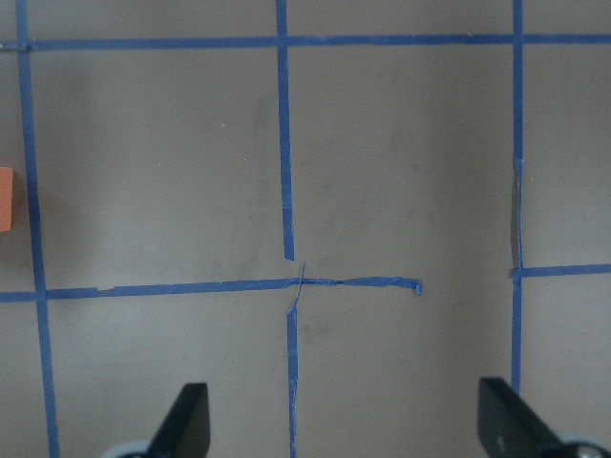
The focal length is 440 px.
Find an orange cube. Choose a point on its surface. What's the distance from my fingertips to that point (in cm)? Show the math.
Where the fingertips would meet: at (340, 390), depth ~ 16.0 cm
Orange cube: at (5, 172), depth ~ 41.1 cm
Ahead = object depth - fingertip depth = 41.1 - 16.0 = 25.1 cm
Right of the fingertips ~ -29.3 cm
Down from the fingertips ~ -11.2 cm
Straight-line distance = sqrt(ahead**2 + right**2 + down**2) = sqrt(25.1**2 + (-29.3)**2 + (-11.2)**2) = 40.2 cm
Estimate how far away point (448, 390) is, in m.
0.473
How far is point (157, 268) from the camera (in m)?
0.438
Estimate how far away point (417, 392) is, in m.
0.470
